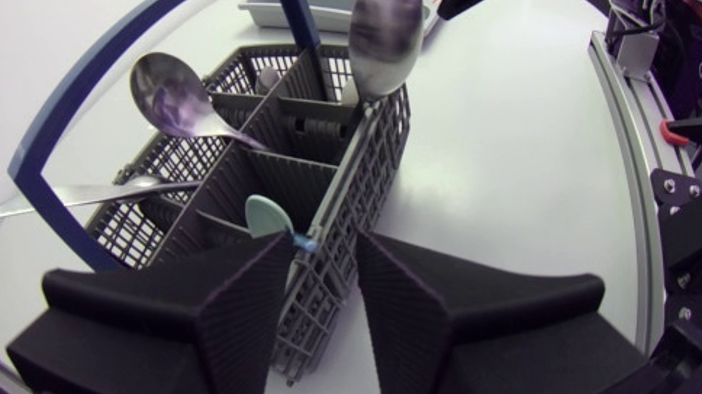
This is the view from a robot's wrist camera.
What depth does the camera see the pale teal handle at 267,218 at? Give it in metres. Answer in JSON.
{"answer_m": 0.139}
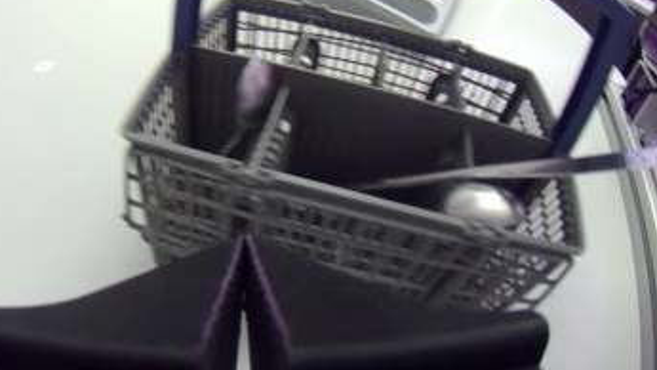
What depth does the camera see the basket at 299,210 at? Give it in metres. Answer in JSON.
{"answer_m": 0.176}
